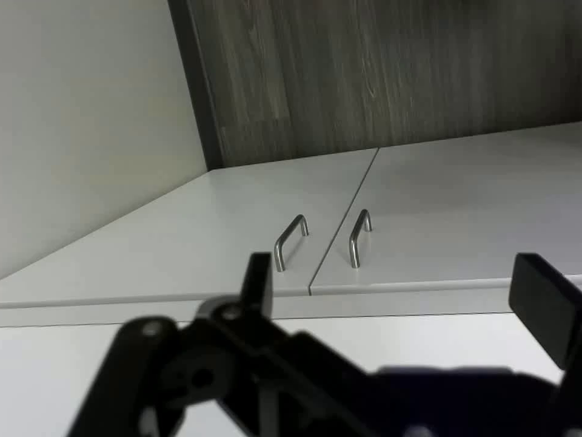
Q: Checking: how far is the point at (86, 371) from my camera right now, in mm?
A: About 428 mm
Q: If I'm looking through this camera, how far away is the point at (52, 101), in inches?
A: About 26.9 in
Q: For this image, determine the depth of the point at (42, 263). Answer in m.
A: About 0.604 m
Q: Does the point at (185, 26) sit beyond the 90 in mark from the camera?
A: No
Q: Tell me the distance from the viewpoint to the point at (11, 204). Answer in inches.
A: About 23.6 in
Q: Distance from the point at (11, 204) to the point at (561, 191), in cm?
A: About 70.2 cm
